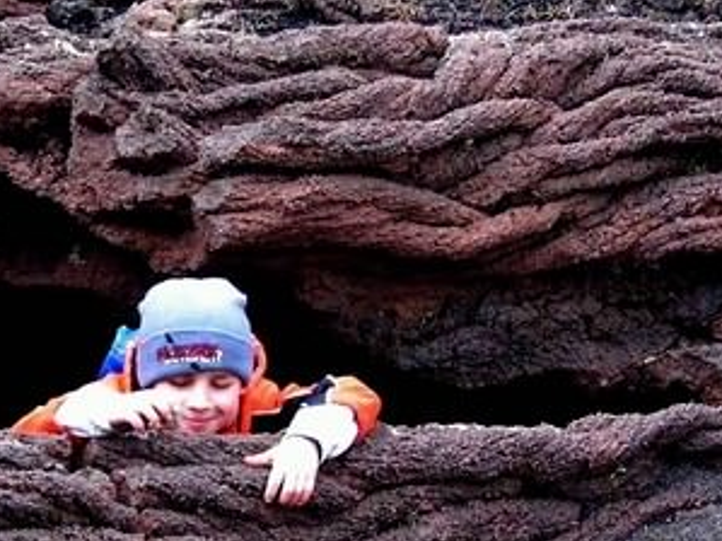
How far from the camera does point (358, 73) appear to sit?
520cm

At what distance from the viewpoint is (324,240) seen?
5.06m

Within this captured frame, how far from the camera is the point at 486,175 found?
16.8ft

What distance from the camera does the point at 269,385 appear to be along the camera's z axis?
15.5 ft

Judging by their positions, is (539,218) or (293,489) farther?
(539,218)

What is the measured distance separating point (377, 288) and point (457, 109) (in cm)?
51

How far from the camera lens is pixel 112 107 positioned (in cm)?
510

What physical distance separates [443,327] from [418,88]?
62 centimetres

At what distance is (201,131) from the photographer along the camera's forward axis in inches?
200

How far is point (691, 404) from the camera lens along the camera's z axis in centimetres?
469

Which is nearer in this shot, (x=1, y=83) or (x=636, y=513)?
(x=636, y=513)

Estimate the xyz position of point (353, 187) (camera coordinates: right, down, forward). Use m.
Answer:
(-0.02, -0.20, 5.02)

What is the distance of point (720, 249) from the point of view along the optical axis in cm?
516

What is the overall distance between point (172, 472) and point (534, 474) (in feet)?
2.57

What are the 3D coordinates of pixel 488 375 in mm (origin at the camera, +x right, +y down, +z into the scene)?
(323, 267, 5278)

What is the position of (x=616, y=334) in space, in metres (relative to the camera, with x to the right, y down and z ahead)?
(0.64, 0.16, 5.26)

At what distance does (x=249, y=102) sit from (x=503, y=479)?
1328mm

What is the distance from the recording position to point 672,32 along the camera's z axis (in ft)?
18.3

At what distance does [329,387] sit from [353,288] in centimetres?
104

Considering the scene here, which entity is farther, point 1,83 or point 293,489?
point 1,83

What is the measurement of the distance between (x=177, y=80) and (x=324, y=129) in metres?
0.43
